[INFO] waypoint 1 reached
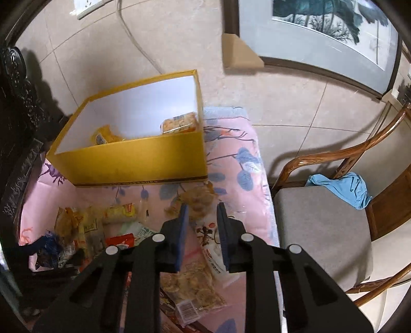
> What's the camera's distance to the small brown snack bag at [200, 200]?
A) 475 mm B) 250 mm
B) 250 mm
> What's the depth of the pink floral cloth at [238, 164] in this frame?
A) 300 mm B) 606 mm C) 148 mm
A) 300 mm
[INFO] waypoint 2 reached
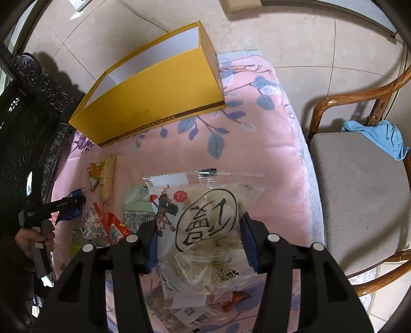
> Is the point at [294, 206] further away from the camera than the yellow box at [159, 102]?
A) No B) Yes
A) No
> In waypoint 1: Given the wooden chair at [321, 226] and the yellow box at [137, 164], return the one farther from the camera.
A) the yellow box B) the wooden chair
B) the wooden chair
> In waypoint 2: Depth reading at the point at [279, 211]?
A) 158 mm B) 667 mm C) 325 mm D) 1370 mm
A) 158 mm
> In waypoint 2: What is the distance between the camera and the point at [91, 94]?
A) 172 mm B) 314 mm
B) 314 mm
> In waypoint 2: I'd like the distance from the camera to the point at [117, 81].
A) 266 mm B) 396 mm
B) 396 mm
